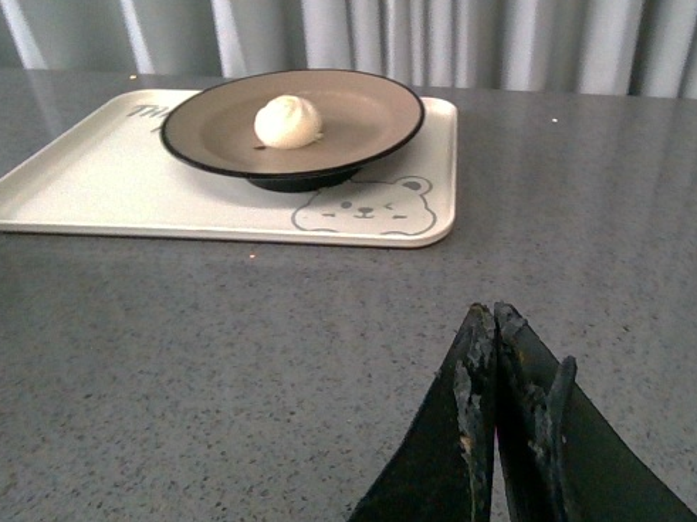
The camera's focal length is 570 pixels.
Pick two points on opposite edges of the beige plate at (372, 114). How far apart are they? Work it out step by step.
Actual size ≈ 21.9 cm
Opposite edges: (162, 132), (424, 116)
Apparent size = sqrt((424 - 162)^2 + (132 - 116)^2) = 262 px
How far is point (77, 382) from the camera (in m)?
0.308
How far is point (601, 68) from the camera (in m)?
0.685
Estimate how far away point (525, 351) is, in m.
0.083
